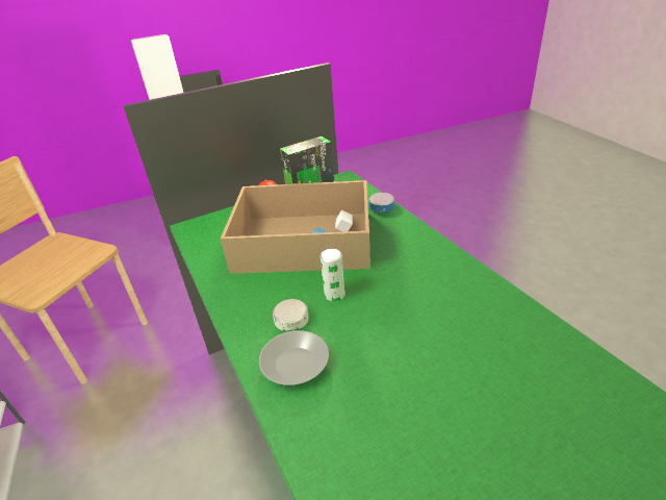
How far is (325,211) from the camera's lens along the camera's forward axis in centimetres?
148.3

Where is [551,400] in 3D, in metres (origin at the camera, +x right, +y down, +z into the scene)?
(0.423, 0.292, 0.869)

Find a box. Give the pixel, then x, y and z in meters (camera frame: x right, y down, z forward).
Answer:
(308, 161), at (-0.081, -0.290, 1.477)

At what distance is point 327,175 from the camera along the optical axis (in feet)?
5.061

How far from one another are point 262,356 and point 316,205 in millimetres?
624

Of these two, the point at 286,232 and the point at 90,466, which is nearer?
the point at 286,232

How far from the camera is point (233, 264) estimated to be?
1.254m

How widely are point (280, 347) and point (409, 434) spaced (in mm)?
344

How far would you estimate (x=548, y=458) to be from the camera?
2.549 feet

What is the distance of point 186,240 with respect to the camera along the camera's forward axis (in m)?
1.436

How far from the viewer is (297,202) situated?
57.71 inches

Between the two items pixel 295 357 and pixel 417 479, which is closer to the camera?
pixel 417 479

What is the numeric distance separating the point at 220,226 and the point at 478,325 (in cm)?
87.8

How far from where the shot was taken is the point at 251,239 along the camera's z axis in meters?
1.202

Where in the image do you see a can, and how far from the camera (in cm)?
(381, 202), 146.9 cm

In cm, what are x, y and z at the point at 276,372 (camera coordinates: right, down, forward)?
(-12.2, 26.4, 96.7)

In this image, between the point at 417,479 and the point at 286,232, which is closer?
the point at 417,479

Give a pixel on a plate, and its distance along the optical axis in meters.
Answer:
(293, 357), 0.999 meters

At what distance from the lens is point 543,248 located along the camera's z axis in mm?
2510

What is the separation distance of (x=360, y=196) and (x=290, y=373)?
67.4 cm
